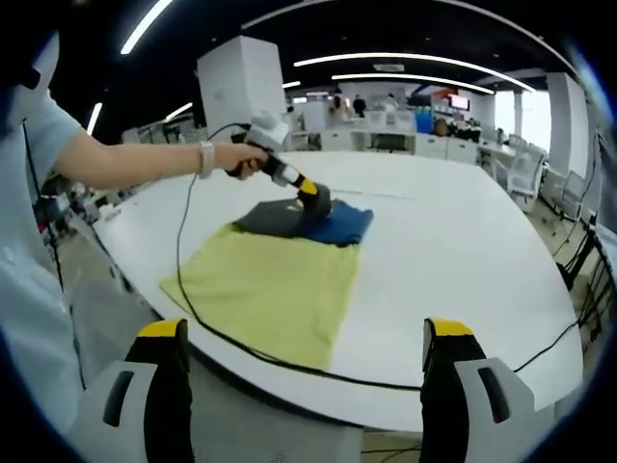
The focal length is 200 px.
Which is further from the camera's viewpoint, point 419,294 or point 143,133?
point 143,133

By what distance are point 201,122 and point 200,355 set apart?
153.16 inches

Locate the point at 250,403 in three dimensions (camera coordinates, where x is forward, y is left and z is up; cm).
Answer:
(17.8, 6.8, -21.1)

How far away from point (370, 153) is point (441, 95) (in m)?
6.542

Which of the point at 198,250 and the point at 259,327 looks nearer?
the point at 259,327

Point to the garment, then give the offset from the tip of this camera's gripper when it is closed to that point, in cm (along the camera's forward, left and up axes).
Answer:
(333, 225), offset (33.4, -5.2, 7.0)

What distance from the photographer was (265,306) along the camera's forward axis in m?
0.303

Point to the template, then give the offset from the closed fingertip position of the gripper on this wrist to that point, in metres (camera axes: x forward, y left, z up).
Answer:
(270, 286), offset (0.209, 0.071, -0.039)

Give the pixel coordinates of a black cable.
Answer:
(280, 362)

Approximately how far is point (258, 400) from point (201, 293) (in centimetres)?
22.2

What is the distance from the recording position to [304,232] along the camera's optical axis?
0.455 metres

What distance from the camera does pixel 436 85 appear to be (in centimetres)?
422.1

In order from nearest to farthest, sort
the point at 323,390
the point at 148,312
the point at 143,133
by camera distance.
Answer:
the point at 323,390, the point at 148,312, the point at 143,133

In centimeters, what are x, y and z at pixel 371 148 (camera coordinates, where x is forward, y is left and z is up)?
(344.1, -123.4, 155.6)

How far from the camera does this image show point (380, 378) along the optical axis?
0.599 ft

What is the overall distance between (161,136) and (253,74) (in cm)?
416.6

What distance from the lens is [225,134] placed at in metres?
2.815

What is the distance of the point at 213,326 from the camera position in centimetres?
27.3

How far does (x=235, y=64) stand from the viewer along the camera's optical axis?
2.125 metres

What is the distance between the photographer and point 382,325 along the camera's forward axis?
0.246m
